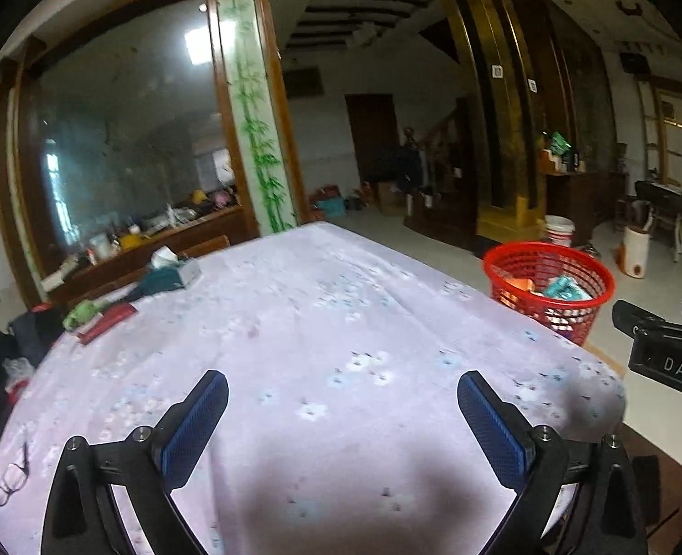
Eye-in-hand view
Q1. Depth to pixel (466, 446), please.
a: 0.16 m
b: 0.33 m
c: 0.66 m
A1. a

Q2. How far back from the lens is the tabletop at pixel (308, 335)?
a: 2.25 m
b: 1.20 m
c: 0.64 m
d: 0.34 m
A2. d

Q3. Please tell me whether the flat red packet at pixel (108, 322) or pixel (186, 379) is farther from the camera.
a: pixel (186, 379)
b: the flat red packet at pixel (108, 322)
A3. b

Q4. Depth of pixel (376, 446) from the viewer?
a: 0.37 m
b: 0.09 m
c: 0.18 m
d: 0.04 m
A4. c

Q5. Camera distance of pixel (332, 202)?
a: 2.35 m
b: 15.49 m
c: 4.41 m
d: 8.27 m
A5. c

